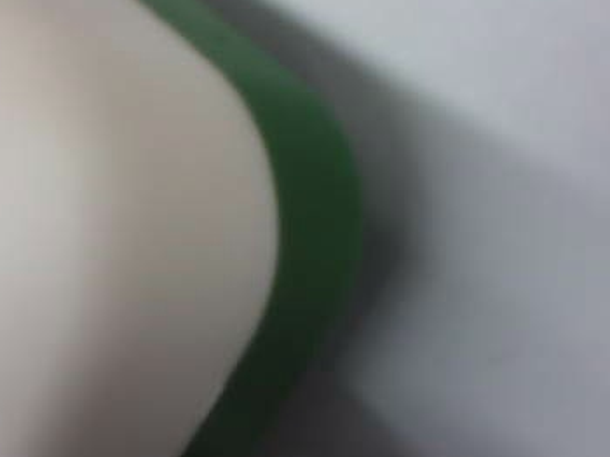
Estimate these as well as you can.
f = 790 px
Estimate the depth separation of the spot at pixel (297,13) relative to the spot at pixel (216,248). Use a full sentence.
Subtracting the depth of the spot at pixel (216,248) from that of the spot at pixel (297,13) gives 1.6 in.
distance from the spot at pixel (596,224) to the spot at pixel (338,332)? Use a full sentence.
Going straight from the spot at pixel (596,224) to the spot at pixel (338,332) covers 1.6 in.
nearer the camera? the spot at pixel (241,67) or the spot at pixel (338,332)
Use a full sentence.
Of the spot at pixel (241,67) and the spot at pixel (338,332), the lower depth value goes to the spot at pixel (241,67).
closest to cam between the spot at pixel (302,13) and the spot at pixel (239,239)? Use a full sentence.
Comparing how far the spot at pixel (302,13) and the spot at pixel (239,239) are from the camera, the nearer is the spot at pixel (239,239).
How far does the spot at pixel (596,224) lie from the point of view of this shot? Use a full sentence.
The camera is separated from the spot at pixel (596,224) by 4.0 in.
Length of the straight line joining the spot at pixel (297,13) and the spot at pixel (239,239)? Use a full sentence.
The distance of the spot at pixel (297,13) from the spot at pixel (239,239) is about 2.1 in.
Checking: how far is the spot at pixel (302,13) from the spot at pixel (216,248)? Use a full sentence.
The real-world distance between the spot at pixel (302,13) and the spot at pixel (216,248) is approximately 2.1 in.
